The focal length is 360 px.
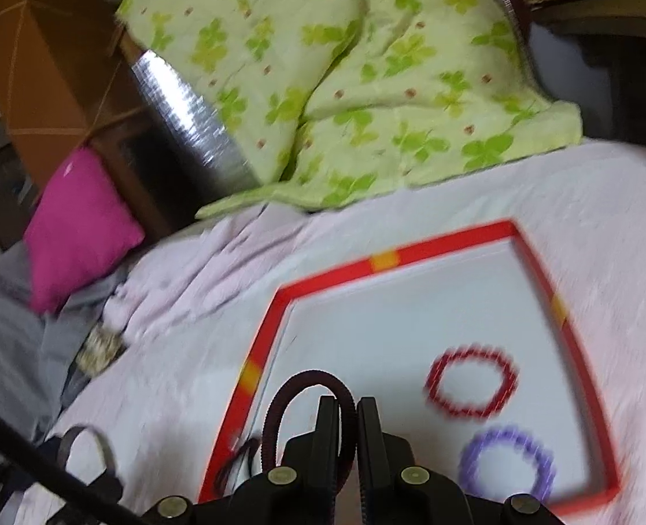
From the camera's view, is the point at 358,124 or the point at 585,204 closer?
the point at 585,204

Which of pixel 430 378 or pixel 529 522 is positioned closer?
pixel 529 522

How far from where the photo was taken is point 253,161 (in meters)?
0.864

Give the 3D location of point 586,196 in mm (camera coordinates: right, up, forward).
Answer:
(308, 91, 333)

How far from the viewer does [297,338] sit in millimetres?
352

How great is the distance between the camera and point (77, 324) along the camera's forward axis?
65.2 cm

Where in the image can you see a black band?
(236,464)

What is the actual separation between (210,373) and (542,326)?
34.3 centimetres

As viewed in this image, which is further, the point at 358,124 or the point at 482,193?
the point at 358,124

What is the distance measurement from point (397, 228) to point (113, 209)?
690 millimetres

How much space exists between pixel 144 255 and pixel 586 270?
86.2cm

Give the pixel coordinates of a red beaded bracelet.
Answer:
(473, 351)

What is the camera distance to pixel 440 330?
0.886 feet

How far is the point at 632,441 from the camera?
0.128 meters

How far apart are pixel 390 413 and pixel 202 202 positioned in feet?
3.317

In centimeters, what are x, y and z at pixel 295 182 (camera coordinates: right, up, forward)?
(-6.6, 19.5, 84.9)

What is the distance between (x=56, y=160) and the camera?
32.96 inches

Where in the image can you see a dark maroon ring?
(305,375)

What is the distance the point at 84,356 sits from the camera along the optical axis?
612mm

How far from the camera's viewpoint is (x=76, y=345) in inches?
24.30

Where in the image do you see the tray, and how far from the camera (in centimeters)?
(383,259), 36.1 centimeters
